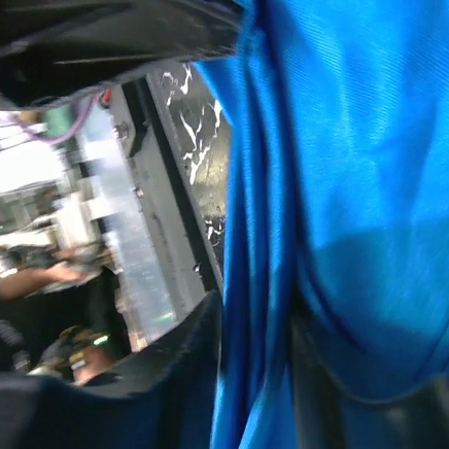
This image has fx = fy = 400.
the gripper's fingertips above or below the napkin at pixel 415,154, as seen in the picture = below
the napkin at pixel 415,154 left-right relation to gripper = right
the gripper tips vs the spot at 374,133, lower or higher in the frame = lower
